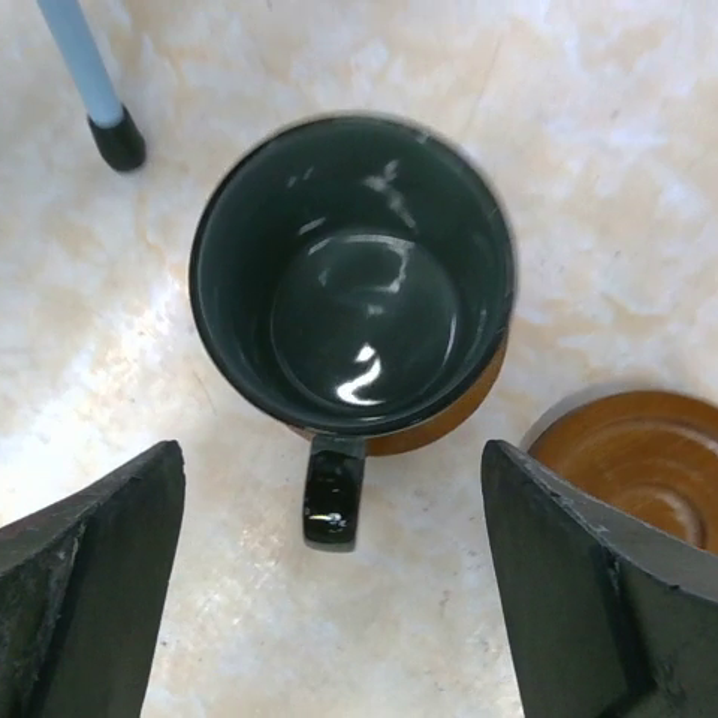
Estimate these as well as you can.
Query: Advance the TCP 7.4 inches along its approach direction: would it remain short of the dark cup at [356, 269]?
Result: No
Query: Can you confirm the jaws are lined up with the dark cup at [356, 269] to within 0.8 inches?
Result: No
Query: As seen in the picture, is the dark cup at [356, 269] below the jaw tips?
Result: No
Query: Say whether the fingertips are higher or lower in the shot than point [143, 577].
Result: Higher
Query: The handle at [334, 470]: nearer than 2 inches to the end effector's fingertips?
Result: Yes
